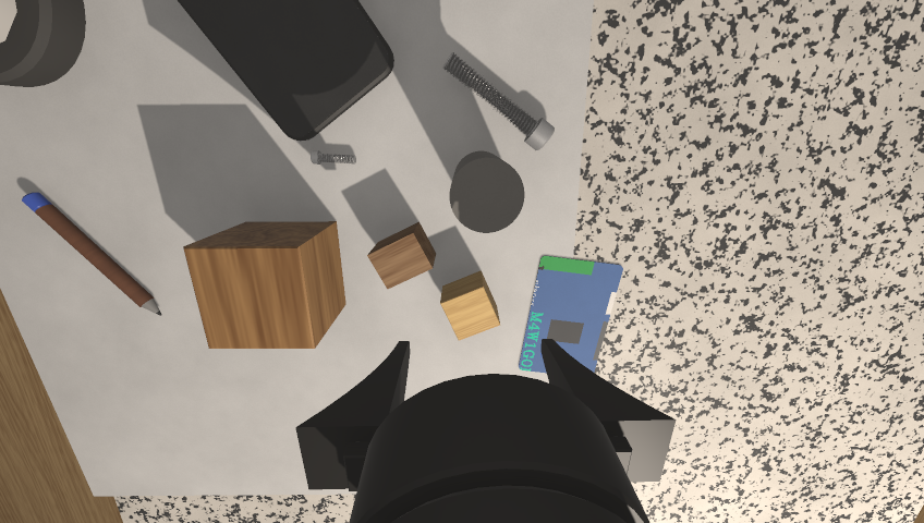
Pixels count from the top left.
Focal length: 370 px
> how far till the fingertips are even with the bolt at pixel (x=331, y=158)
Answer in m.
Counting only the direction the gripper points, the bolt at pixel (x=331, y=158) is ahead of the jaw tips by 0.069 m.
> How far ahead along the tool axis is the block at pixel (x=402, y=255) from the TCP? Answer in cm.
Measured along the approach axis, the fingertips are short of the block at pixel (x=402, y=255) by 4.3 cm.
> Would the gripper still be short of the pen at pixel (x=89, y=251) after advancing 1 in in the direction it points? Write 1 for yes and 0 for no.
1
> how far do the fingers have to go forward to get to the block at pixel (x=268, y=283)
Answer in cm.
In the pointing direction, the distance still to close between the jaws and the block at pixel (x=268, y=283) is 1.7 cm.
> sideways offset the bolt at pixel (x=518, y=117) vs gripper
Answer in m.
The horizontal offset in the image from the tool tip to the bolt at pixel (x=518, y=117) is 0.025 m right.
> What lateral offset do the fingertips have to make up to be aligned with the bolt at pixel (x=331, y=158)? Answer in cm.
The horizontal offset in the image from the tool tip to the bolt at pixel (x=331, y=158) is 8.0 cm left.
